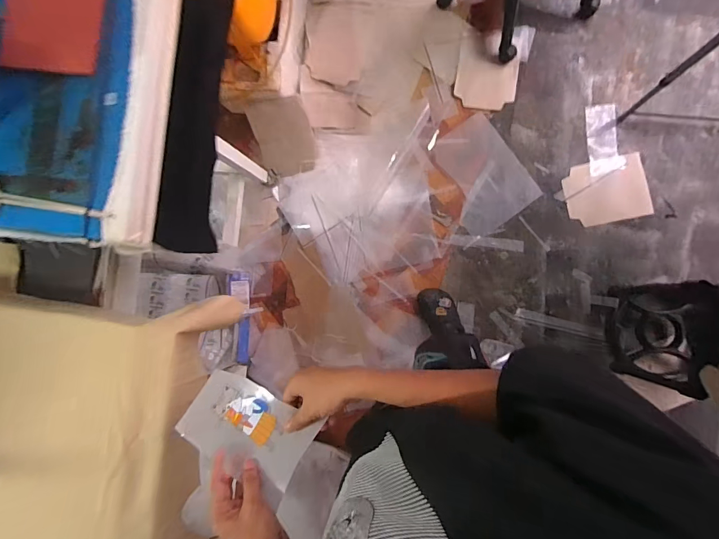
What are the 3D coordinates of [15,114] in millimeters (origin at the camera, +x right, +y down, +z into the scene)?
(-448, -202, 504)

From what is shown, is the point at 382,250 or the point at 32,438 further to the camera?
the point at 382,250

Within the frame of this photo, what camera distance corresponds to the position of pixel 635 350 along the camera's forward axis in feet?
4.210

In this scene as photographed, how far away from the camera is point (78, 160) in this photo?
0.483 meters

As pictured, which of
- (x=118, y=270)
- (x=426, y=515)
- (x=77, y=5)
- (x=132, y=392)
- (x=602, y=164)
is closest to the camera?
(x=426, y=515)

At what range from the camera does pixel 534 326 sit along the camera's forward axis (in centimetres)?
136.3

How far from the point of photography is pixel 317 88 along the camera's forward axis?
1.416 metres

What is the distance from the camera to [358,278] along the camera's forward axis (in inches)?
56.54

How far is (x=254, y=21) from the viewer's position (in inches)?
46.76

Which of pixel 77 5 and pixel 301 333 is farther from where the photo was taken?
pixel 301 333

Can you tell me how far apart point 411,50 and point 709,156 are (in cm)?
108.3

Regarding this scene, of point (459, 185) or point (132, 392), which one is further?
point (459, 185)

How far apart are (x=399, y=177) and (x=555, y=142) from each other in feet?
1.852

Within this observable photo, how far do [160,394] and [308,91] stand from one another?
45.67 inches

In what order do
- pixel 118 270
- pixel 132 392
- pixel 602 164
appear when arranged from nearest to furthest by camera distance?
pixel 132 392, pixel 118 270, pixel 602 164

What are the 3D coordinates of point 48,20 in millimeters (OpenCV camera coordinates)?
(-381, -305, 474)

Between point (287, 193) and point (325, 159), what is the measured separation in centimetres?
19.1

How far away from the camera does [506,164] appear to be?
4.508 ft

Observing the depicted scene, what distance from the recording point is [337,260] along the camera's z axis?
4.739 ft

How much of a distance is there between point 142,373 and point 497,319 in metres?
1.118

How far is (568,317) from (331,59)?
1260 mm

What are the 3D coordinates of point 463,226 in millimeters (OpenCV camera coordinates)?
(372, -153, 1385)

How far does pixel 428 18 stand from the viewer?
1.427 meters
